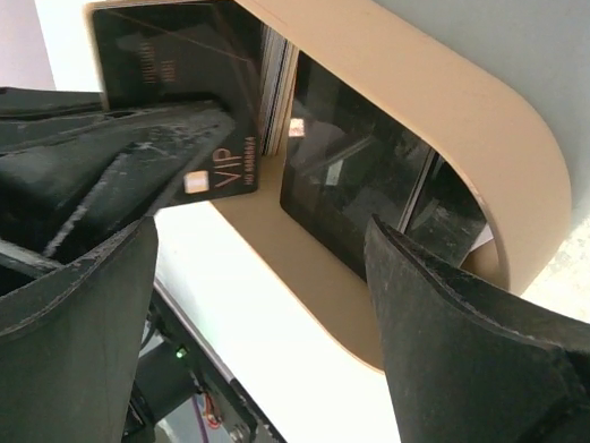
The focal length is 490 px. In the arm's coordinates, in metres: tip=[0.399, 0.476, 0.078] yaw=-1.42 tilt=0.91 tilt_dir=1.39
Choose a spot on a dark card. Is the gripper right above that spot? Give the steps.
Dark card: at (178, 47)
Spot straight below the gripper: (346, 178)
Offset right in the picture: about -0.051 m
Offset up in the picture: about 0.039 m
Picture right, in the arm's axes = (cos(yaw), sin(yaw)) = (cos(-1.42), sin(-1.42)) = (0.150, -0.989)
Picture up, in the arm's axes = (-sin(yaw), cos(yaw)) = (0.989, 0.150)
Move = offset right * picture right + offset up * picture up = -0.051 * (0.150, -0.989) + 0.039 * (0.989, 0.150) = (0.031, 0.056) m
Target = tip + move = (0.399, 0.476) + (0.031, 0.056) = (0.430, 0.532) m
Distance to move = sqrt(0.031^2 + 0.056^2) = 0.064 m
Lined up (within 0.02 m)? 0.064 >= 0.02, so no
